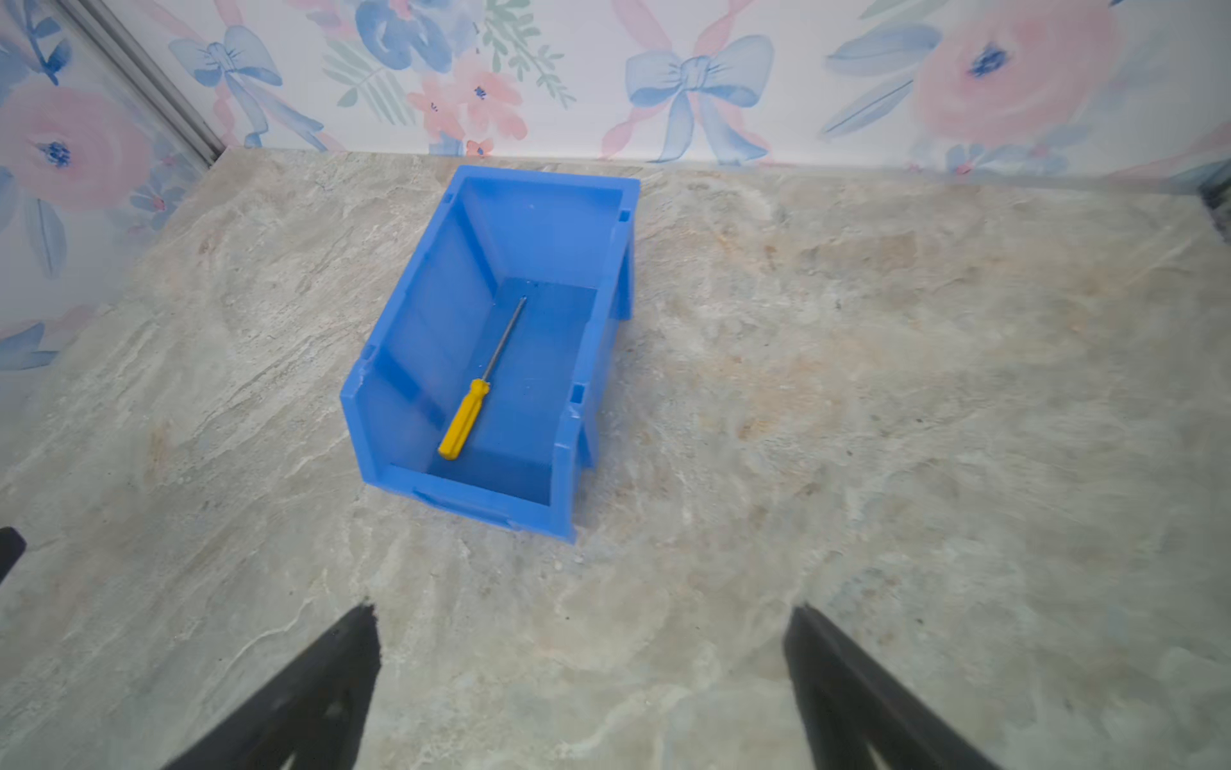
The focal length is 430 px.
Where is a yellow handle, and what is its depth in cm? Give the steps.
Location: (463, 421)
Endpoints: (445, 458), (483, 380)
Size in the image = √((483 − 445)² + (458 − 380)²) = 87 px
Physical size ≈ 6.9 cm
Depth = focal length × physical size ÷ size in the image = 430 × 6.9 ÷ 87 = 34.1 cm
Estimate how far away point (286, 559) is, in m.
0.34
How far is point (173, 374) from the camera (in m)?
0.44
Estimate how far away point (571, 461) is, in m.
0.26
